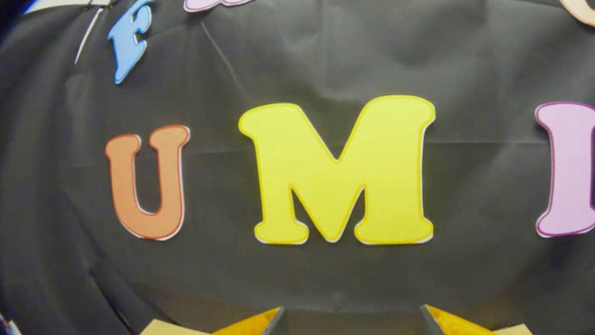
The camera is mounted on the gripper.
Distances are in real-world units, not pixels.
dist the spot at pixel x=292, y=298 to the spot at pixel x=370, y=101? -> about 48 centimetres
The spot at pixel x=315, y=16 is how far from the camera? -> about 47 centimetres
How far apart, point to point, are the spot at pixel x=315, y=16 and the spot at pixel x=202, y=149? -> about 39 centimetres
distance camera the spot at pixel x=370, y=101 -> about 45 centimetres
